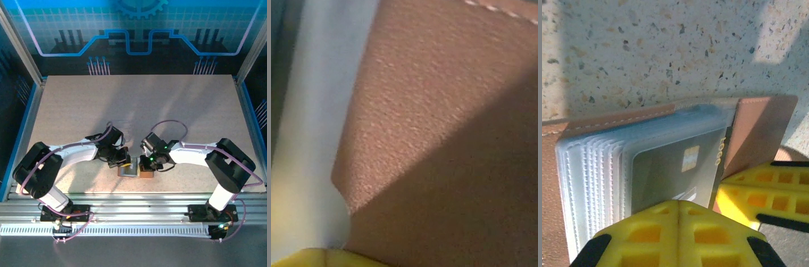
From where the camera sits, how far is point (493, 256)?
79mm

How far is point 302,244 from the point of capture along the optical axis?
92mm

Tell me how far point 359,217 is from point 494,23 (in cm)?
4.2

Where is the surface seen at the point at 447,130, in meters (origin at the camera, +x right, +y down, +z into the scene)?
(0.007, -0.001, 0.073)

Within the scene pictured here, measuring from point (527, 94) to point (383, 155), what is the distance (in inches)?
1.00

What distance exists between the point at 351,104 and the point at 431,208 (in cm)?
2.3

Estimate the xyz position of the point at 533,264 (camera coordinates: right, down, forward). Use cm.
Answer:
(2.0, 2.1, 7.7)

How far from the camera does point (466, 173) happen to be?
75 mm

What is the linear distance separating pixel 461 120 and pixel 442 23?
0.050 feet

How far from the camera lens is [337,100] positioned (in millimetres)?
78

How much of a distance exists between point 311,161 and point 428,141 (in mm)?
24

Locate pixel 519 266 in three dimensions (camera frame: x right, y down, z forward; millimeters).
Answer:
(18, 21, 78)

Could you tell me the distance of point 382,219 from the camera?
0.271 ft

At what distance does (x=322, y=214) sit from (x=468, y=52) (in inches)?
1.67

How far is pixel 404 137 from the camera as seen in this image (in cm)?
7.6

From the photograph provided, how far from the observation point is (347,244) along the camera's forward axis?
3.46 inches

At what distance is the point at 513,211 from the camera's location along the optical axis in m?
0.075

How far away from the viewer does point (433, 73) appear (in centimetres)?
7.1
